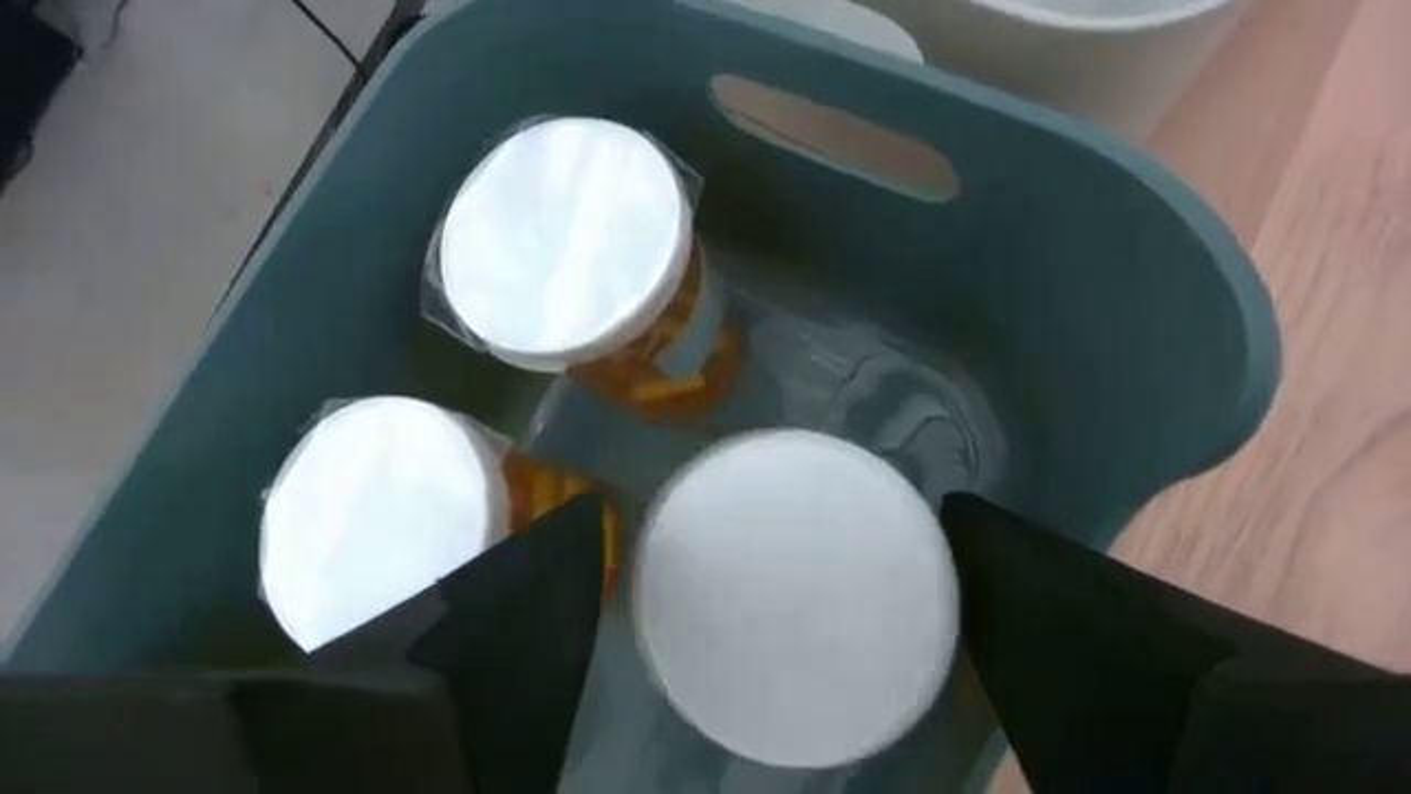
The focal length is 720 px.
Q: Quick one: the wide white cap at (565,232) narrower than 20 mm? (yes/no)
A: No.
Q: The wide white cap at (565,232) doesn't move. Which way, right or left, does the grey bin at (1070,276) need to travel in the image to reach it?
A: Left.
